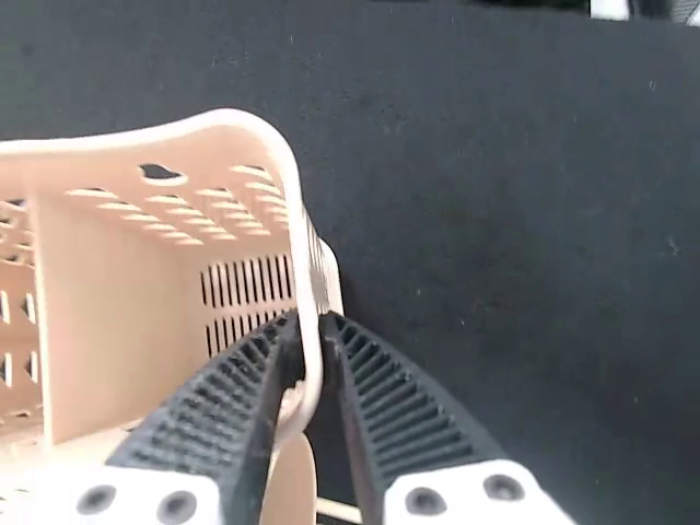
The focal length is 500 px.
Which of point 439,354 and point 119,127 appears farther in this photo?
point 119,127

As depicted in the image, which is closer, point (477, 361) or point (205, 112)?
point (477, 361)

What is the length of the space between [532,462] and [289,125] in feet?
0.751

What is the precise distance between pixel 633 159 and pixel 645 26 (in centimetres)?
9.8

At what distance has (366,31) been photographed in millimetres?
331

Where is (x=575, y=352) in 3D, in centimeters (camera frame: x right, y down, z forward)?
(11.6, 4.9, 24.9)

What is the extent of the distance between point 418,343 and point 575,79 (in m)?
0.190

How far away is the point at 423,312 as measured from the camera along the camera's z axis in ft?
0.858

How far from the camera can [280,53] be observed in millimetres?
331

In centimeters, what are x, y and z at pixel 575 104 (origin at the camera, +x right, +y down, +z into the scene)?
(13.8, -9.0, 29.7)

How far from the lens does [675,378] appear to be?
9.48 inches

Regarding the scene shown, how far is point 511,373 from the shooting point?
24.8 cm

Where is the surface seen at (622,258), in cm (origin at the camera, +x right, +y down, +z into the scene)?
(14.7, 0.2, 26.3)

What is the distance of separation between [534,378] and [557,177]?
0.374 feet

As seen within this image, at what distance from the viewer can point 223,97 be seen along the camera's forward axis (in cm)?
32.2

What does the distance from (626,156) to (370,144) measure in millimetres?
145

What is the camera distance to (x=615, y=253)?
0.866 feet

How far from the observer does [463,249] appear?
272 millimetres

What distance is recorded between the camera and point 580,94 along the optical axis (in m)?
0.299

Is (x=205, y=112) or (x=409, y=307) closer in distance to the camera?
(x=409, y=307)

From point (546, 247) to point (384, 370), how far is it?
0.636 feet
